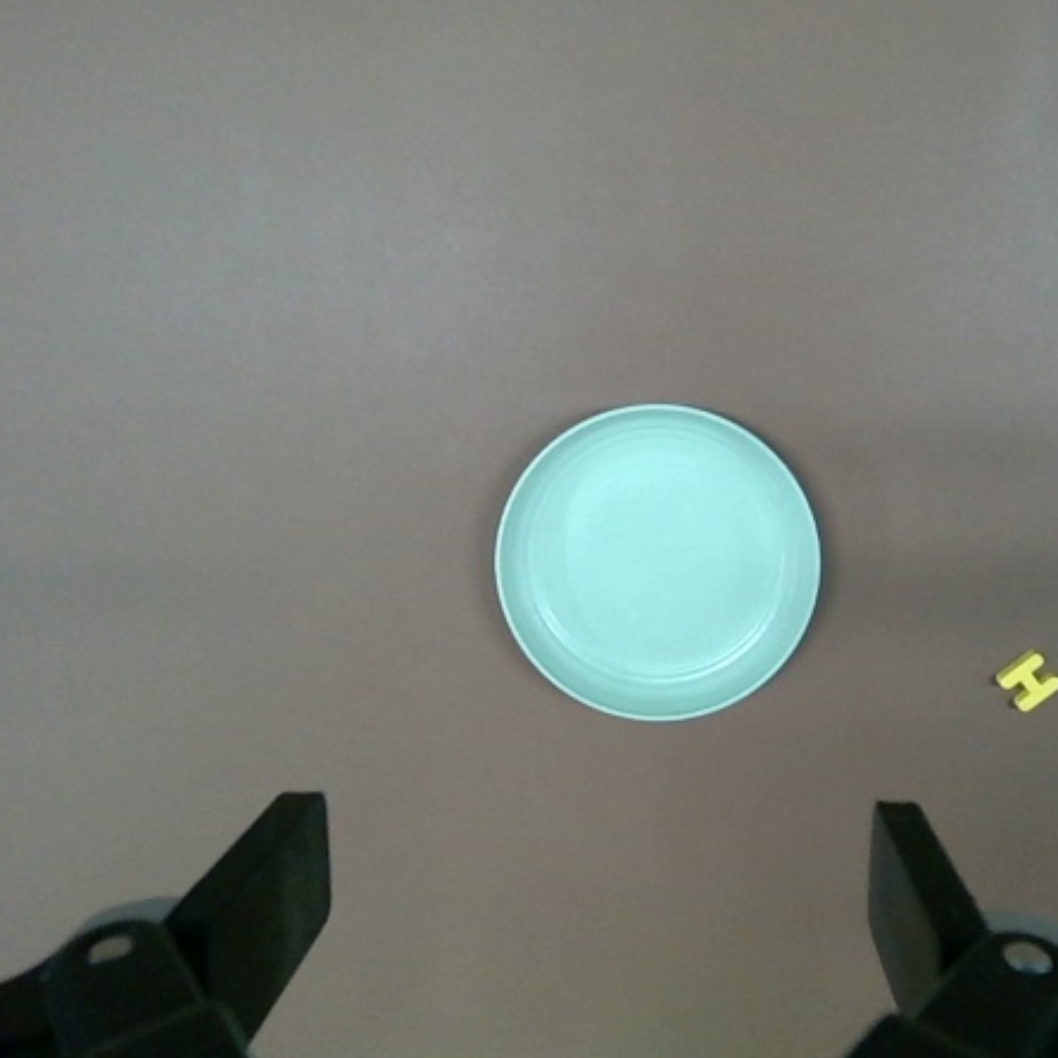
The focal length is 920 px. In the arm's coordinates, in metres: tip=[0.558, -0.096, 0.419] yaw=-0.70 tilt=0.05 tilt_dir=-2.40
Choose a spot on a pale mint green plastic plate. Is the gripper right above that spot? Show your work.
Pale mint green plastic plate: pixel (657, 545)
Going straight down, the gripper lands at: (649, 505)
Error right in the picture ≈ 0.005 m
Error up in the picture ≈ -0.026 m
Picture right, in the arm's axes = (cos(yaw), sin(yaw)) = (cos(-0.70), sin(-0.70)) = (0.765, -0.644)
Picture up, in the arm's axes = (-sin(yaw), cos(yaw)) = (0.644, 0.765)
Move = error right × picture right + error up × picture up = 0.005 × (0.765, -0.644) + (-0.026) × (0.644, 0.765) = (-0.013, -0.023) m
New position = tip + move = (0.558, -0.096) + (-0.013, -0.023) = (0.545, -0.119) m
Distance to move = √((-0.013)² + (-0.023)²) = 0.026 m
Lined up (within 0.02 m)? 0.026 ≥ 0.02, so no
